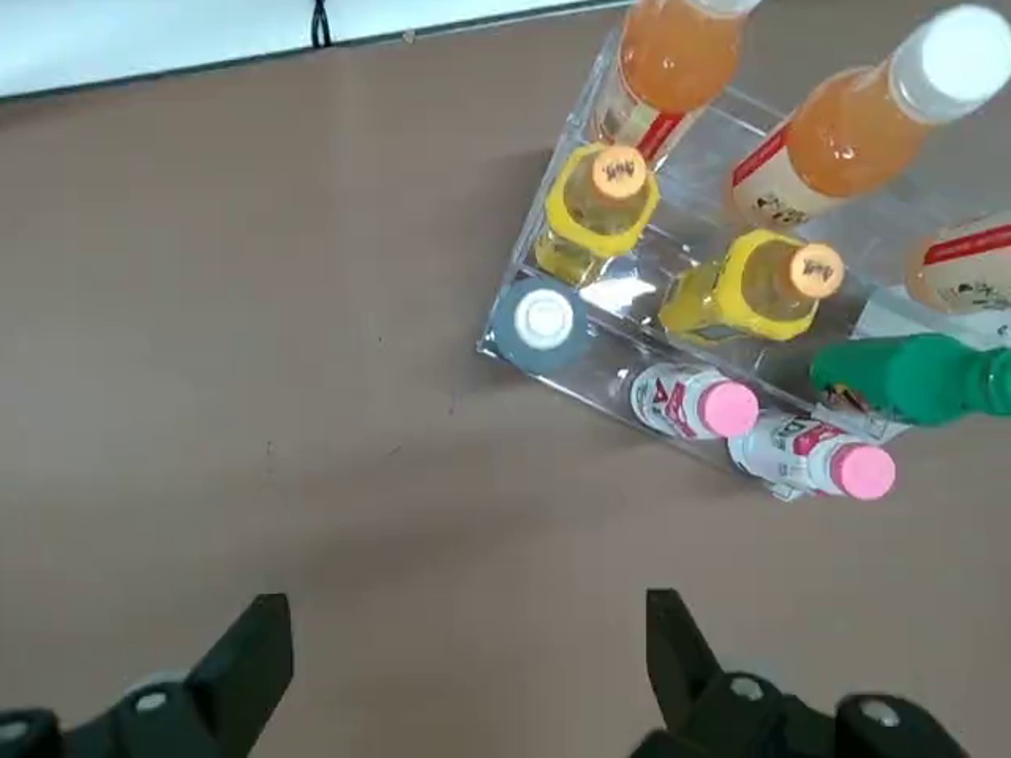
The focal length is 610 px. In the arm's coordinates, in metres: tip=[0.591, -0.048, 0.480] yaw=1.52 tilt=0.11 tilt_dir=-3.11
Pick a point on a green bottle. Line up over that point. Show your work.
Green bottle: pixel (924, 379)
Spot straight below the gripper: (505, 431)
Gap right in the image ≈ 0.281 m
Gap up in the image ≈ 0.050 m
Image right, in the arm's axes = (cos(yaw), sin(yaw)) = (cos(1.52), sin(1.52)) = (0.051, 0.999)
Image up, in the arm's axes = (-sin(yaw), cos(yaw)) = (-0.999, 0.051)
Move = gap right · image right + gap up · image up = 0.281 · (0.051, 0.999) + 0.050 · (-0.999, 0.051) = (-0.036, 0.283) m
New position = tip + move = (0.591, -0.048) + (-0.036, 0.283) = (0.555, 0.235) m
Length of the move = √((-0.036)² + 0.283²) = 0.285 m
Lined up before the move (within 0.02 m)? 0.285 ≥ 0.02, so no
